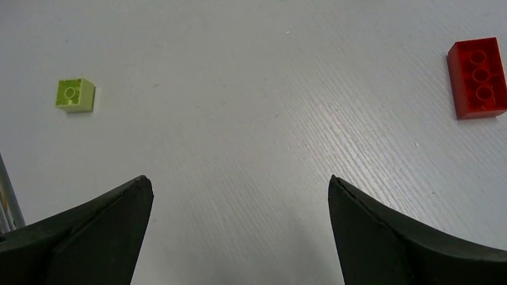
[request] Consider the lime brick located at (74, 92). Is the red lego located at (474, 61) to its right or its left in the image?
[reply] Right
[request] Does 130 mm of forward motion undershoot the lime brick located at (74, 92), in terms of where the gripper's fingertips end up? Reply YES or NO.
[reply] YES
